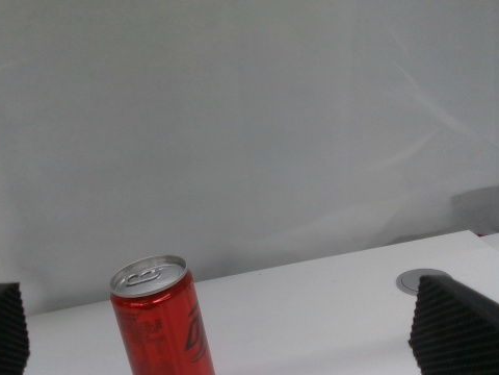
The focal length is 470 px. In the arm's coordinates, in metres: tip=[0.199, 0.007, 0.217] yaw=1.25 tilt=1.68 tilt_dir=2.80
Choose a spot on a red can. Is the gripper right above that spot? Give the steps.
Red can: pixel (153, 296)
Going straight down, the gripper lands: below the picture
Offset right in the picture ≈ -0.053 m
Offset up in the picture ≈ 0.160 m
Picture right, in the arm's axes = (cos(yaw), sin(yaw)) = (cos(1.25), sin(1.25)) = (0.315, 0.949)
Picture up, in the arm's axes = (-sin(yaw), cos(yaw)) = (-0.949, 0.315)
Move = offset right · picture right + offset up · picture up = -0.053 · (0.315, 0.949) + 0.160 · (-0.949, 0.315) = (-0.169, 0.000) m
Target = tip + move = (0.199, 0.007) + (-0.169, 0.000) = (0.030, 0.007) m
Length of the move = √((-0.169)² + 0.000²) = 0.169 m
Lined up (within 0.02 m)? 0.169 ≥ 0.02, so no
